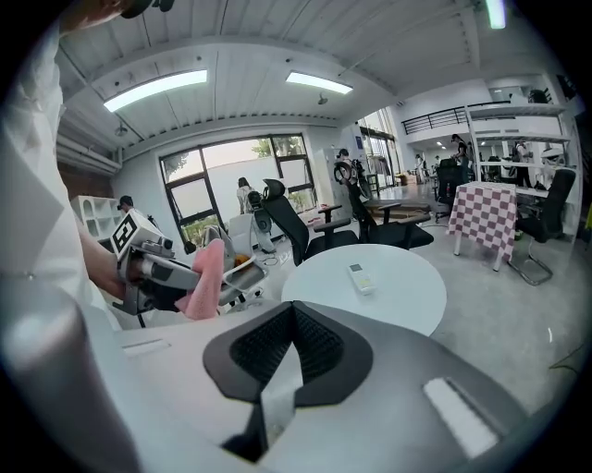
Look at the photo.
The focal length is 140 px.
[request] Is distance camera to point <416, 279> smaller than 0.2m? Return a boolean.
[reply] false
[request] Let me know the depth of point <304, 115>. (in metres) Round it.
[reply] Roughly 3.0m from the viewpoint.
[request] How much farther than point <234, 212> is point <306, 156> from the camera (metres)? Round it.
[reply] It's 0.6m deeper.
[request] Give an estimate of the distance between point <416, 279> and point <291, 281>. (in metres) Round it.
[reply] The distance is about 0.4m.
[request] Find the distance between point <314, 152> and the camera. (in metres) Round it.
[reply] Around 3.5m.
